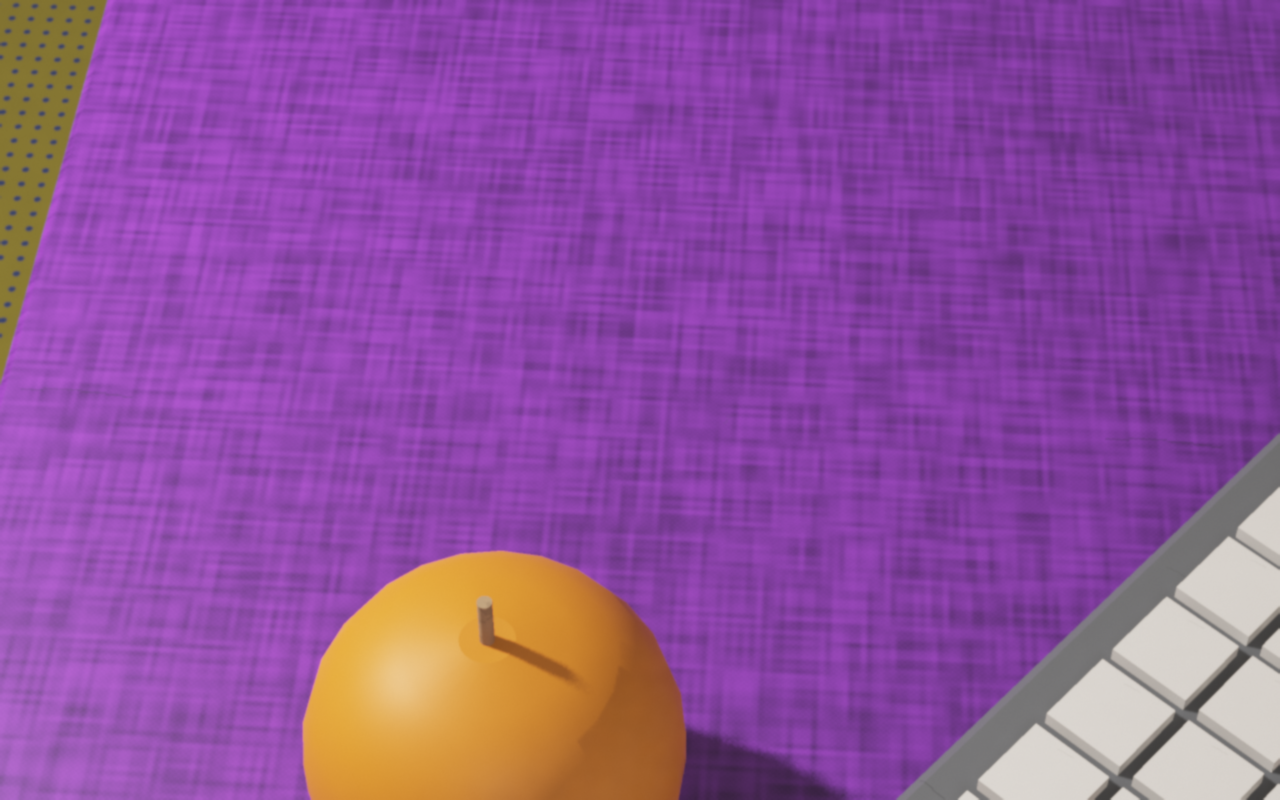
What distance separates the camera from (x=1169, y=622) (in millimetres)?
503

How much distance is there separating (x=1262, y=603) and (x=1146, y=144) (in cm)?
13.7

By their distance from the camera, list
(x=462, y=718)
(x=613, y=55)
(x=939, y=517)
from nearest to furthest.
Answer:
1. (x=462, y=718)
2. (x=939, y=517)
3. (x=613, y=55)

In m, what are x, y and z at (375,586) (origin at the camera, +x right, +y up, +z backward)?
(-0.050, -0.035, -0.530)

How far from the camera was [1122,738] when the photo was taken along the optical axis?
0.487m

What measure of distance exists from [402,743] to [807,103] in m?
0.223

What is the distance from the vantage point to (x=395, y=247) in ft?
1.929

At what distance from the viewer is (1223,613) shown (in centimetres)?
50.5

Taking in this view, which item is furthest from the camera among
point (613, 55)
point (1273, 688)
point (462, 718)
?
point (613, 55)

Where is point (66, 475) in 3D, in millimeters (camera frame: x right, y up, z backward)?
(-113, -15, -548)

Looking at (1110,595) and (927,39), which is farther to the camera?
(927,39)

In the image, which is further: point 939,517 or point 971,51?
point 971,51

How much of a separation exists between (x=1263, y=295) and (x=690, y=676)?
153 millimetres

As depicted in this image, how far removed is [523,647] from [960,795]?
8.7cm

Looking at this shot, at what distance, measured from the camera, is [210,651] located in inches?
20.50

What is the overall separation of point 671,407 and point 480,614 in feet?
0.410

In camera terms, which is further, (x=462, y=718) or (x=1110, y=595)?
(x=1110, y=595)

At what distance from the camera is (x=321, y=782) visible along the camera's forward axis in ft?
1.496

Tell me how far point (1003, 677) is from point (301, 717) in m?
0.130

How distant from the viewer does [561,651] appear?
0.450 meters

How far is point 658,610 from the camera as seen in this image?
0.527m

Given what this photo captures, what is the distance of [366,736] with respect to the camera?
1.467 feet

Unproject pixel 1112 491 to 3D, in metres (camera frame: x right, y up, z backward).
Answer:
(0.092, -0.018, -0.545)
